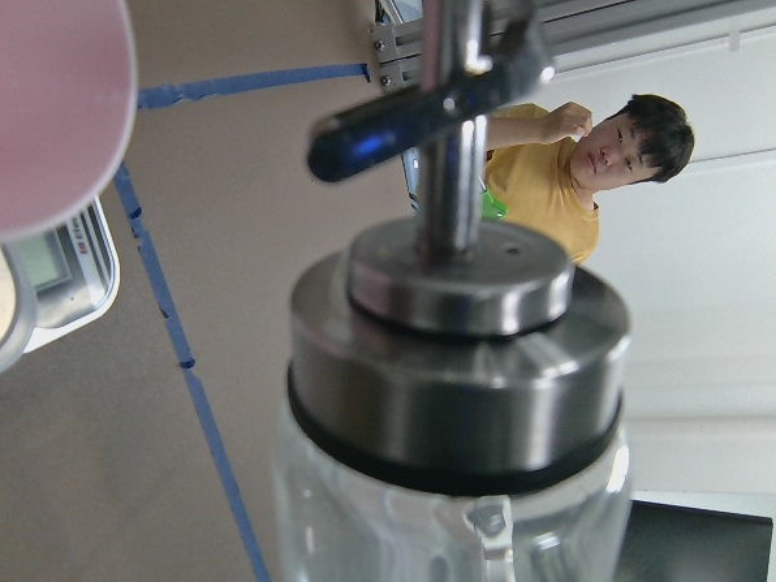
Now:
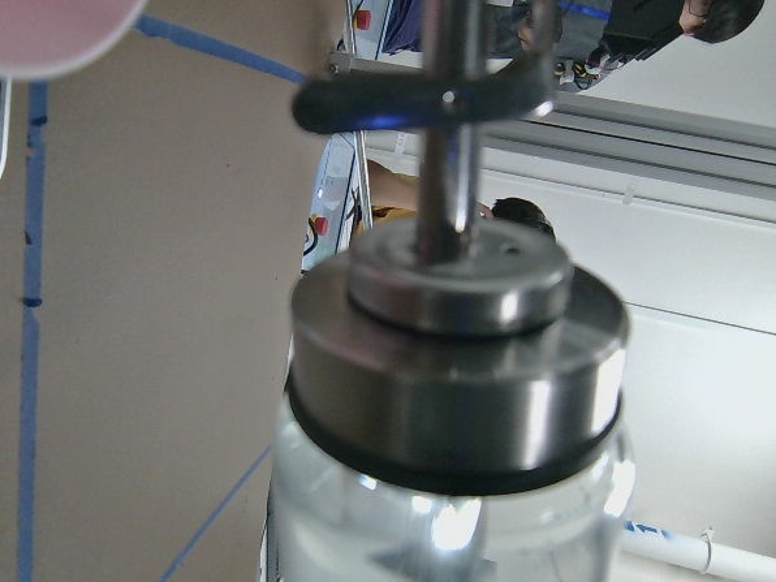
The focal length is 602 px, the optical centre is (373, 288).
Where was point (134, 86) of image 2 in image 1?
[202, 148]
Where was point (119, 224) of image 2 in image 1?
[235, 271]
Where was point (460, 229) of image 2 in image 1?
moved
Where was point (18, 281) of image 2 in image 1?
[171, 351]
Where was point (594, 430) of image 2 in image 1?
moved
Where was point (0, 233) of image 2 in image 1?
[141, 318]
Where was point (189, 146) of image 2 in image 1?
[270, 178]
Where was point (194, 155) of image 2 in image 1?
[278, 184]
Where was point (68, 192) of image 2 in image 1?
[182, 261]
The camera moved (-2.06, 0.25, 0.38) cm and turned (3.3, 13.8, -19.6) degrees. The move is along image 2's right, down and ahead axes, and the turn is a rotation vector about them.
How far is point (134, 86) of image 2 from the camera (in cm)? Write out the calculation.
Same point in image 1: (202, 148)
Lens distortion: small
Corrected for the turn = (202, 148) rotated by (-3.3, -13.8, 19.6) degrees = (96, 94)
Disparity in x = 96 - 134 = -38 px
Pixels from centre = 96 - 373 = -277 px
Depth = (focal length * move right - pixels from centre * move ahead) / disparity = (602 * (-2.06) - (-277) * 0.38) / (-38) = (-1240.12 - (-105.26)) / (-38) = -1134.86 / (-38) = 29.9 cm
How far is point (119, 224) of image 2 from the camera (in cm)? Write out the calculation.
Same point in image 1: (235, 271)
Lens distortion: small
Corrected for the turn = (235, 271) rotated by (-3.3, -13.8, 19.6) degrees = (83, 230)
Disparity in x = 83 - 119 = -36 px
Pixels from centre = 83 - 373 = -290 px
Depth = (focal length * move right - pixels from centre * move ahead) / disparity = (602 * (-2.06) - (-290) * 0.38) / (-36) = (-1240.12 - (-110.2)) / (-36) = -1129.92 / (-36) = 31.4 cm
